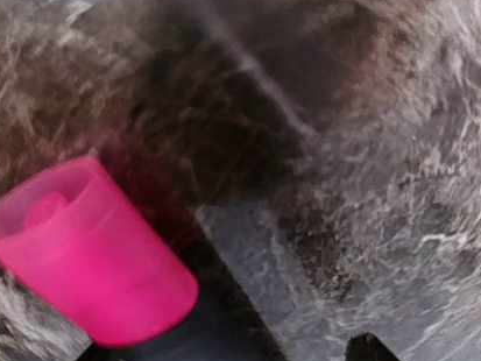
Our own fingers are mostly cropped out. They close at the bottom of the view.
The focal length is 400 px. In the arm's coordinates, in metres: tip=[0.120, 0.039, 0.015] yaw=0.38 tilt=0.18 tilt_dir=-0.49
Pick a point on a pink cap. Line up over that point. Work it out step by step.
Pink cap: at (90, 252)
Going straight down, the gripper lands at: (237, 356)
Gap right in the image ≈ -0.024 m
Gap up in the image ≈ 0.050 m
Image right, in the arm's axes = (cos(yaw), sin(yaw)) = (cos(0.38), sin(0.38)) = (0.929, 0.371)
Image up, in the arm's axes = (-sin(yaw), cos(yaw)) = (-0.371, 0.929)
Move = gap right × image right + gap up × image up = -0.024 × (0.929, 0.371) + 0.050 × (-0.371, 0.929) = (-0.041, 0.038) m
New position = tip + move = (0.120, 0.039) + (-0.041, 0.038) = (0.079, 0.077) m
Distance to move = √((-0.041)² + 0.038²) = 0.056 m
Lined up to begin with (within 0.02 m)? 0.056 ≥ 0.02, so no
